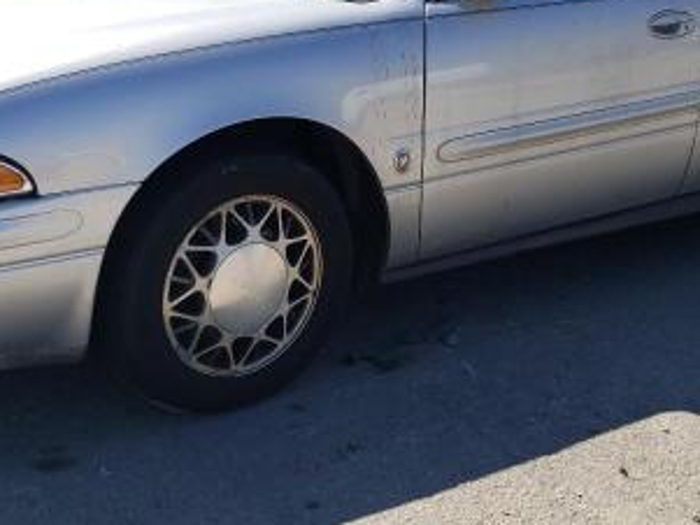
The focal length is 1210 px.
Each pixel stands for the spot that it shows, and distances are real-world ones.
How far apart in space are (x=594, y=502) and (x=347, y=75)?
1.24 meters

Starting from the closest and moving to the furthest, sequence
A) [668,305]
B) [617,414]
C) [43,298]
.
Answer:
1. [43,298]
2. [617,414]
3. [668,305]

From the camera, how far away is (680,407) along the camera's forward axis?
3404 mm

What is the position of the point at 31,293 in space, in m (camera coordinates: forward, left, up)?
(2.79, 0.73, -0.07)

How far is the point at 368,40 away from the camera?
3.20 meters

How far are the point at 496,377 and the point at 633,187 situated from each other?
897 millimetres

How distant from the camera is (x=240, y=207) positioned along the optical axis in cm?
312

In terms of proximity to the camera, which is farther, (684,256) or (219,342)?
(684,256)

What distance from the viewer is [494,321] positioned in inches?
155

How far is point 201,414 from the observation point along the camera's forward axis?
3196 mm

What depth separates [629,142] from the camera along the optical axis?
387 cm

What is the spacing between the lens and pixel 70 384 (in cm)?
339

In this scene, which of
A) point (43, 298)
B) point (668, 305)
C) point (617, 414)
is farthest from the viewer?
point (668, 305)

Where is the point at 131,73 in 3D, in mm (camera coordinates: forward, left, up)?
(2838, 518, 449)

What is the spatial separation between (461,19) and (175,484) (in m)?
1.48

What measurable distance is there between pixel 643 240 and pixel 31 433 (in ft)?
8.63

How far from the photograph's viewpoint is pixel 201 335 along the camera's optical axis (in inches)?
124

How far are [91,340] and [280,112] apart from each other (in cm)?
74

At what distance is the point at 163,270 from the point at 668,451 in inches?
54.1

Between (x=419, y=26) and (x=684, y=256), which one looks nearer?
(x=419, y=26)

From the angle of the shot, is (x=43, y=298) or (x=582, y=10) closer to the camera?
(x=43, y=298)

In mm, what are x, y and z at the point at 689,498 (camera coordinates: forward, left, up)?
(2954, -814, -564)

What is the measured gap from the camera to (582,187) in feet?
12.5
